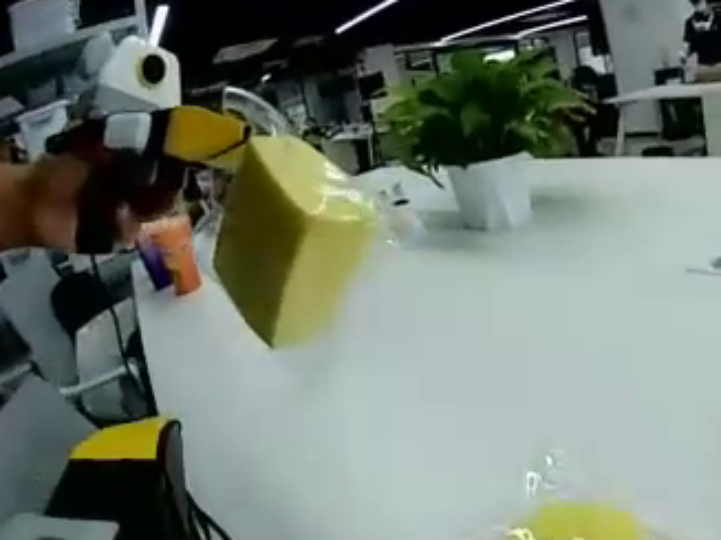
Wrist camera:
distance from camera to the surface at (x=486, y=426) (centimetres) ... 35.9
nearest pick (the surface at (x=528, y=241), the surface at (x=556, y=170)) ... surface at (x=528, y=241)
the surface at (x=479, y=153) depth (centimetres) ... 75.6
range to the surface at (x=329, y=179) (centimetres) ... 20.8
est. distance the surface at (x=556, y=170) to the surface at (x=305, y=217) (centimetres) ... 108.5
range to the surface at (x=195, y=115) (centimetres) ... 23.3
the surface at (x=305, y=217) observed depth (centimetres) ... 19.3
